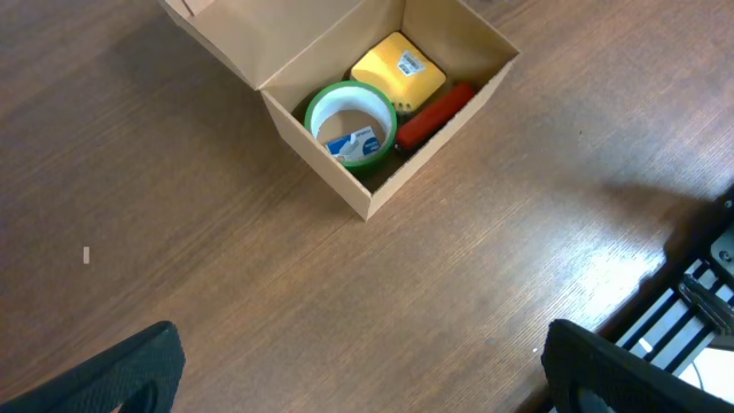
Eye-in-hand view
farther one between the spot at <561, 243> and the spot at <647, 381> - the spot at <561, 243>
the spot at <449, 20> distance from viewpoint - 0.360 m
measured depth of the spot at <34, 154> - 0.400 m
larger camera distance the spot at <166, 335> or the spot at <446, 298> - the spot at <446, 298>
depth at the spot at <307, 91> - 0.380 m
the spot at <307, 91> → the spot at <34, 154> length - 0.307 m
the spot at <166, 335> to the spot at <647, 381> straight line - 0.099 m
